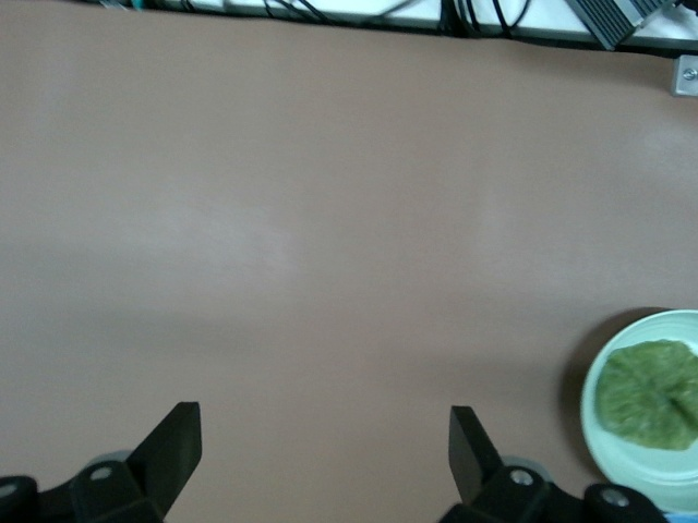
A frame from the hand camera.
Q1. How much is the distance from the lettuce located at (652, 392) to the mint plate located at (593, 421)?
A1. roughly 6.6 centimeters

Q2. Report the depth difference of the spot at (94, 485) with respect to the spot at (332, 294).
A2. roughly -35.8 centimeters

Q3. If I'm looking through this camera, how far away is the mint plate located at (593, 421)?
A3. roughly 42.5 centimeters

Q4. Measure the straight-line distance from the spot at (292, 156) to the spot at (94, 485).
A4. roughly 40.5 centimeters

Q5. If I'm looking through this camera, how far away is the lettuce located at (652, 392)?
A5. roughly 42.4 centimeters

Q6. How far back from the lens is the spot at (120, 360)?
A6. roughly 47.4 centimeters

